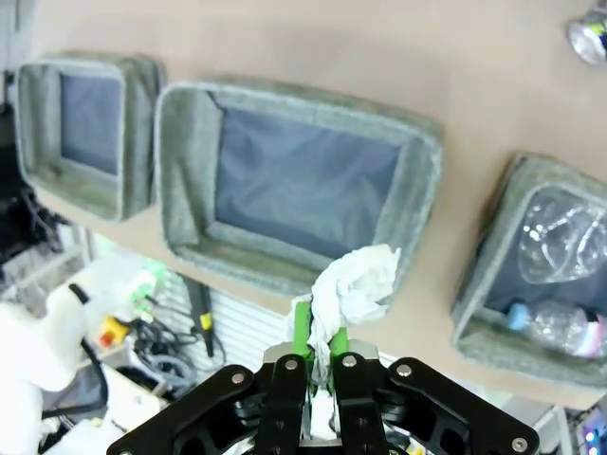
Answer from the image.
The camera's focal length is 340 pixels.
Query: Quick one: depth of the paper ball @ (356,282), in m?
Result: 0.130 m
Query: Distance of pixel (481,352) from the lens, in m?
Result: 0.346 m
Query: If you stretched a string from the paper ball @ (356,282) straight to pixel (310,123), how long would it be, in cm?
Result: 27.9 cm
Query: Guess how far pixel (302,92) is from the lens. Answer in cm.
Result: 32.6 cm
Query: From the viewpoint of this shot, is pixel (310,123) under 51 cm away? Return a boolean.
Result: True
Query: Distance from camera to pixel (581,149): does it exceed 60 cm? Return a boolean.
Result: False
